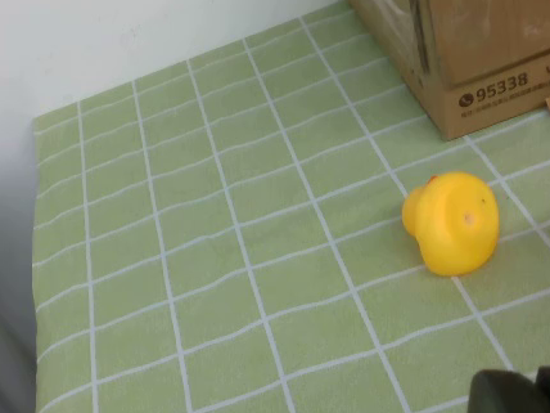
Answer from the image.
| the yellow toy seen at (452,224) ↔ the point at (537,8) distance (mm) | 121 |
| further back: the point at (318,209) or the yellow toy seen at (452,224) | point at (318,209) |
| estimated 3D distance, the point at (459,54) to the point at (496,236) (mm) | 98 |
| nearer to lens (the point at (537,8) / the point at (57,112)) | point at (537,8) |
